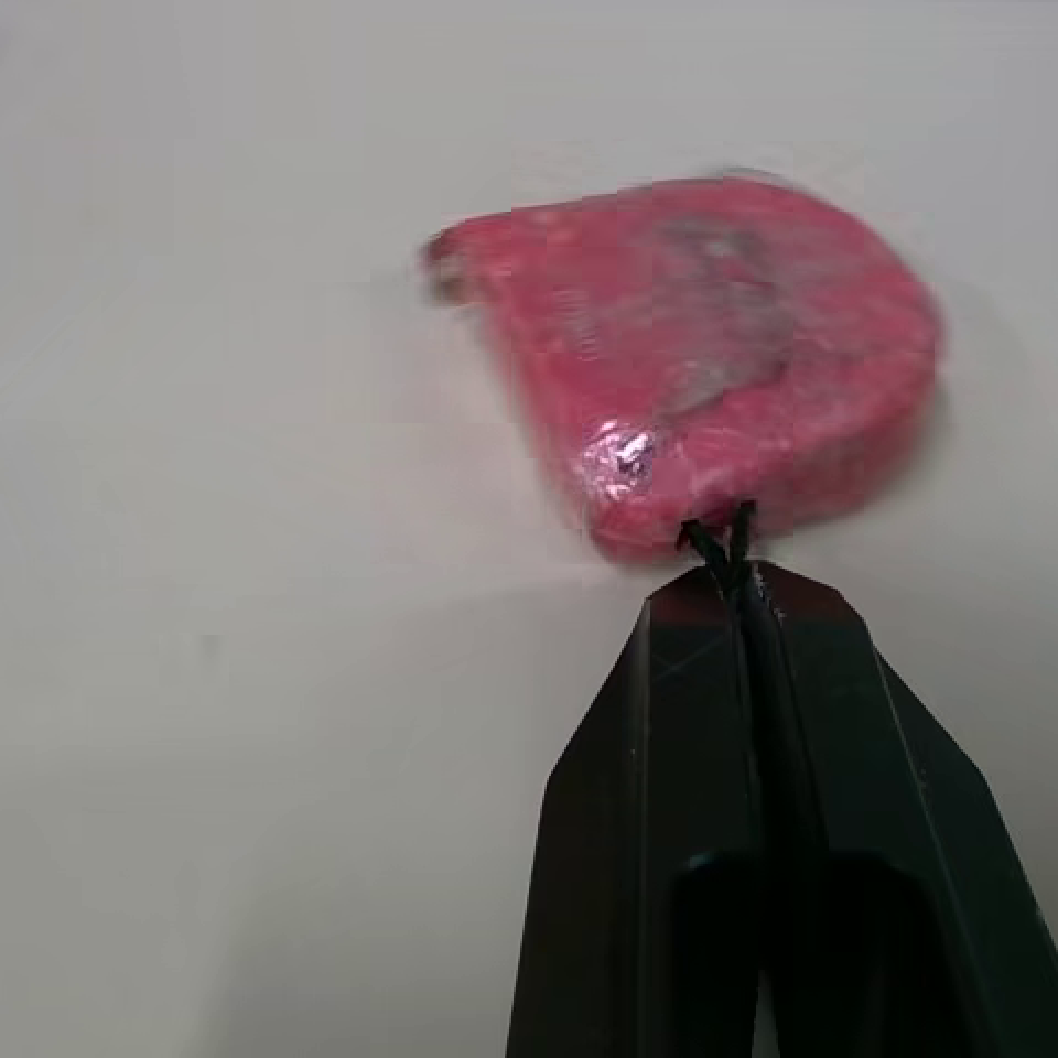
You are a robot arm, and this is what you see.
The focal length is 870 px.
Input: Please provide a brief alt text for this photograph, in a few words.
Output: Black gripper at a glossy pink object
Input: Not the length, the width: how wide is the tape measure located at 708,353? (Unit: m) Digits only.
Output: 0.056
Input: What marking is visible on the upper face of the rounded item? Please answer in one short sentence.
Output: It bears an irregular grey patch.
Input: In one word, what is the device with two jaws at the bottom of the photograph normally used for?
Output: Grasping
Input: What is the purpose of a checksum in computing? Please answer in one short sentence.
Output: A checksum helps to detect errors in stored or transmitted data.
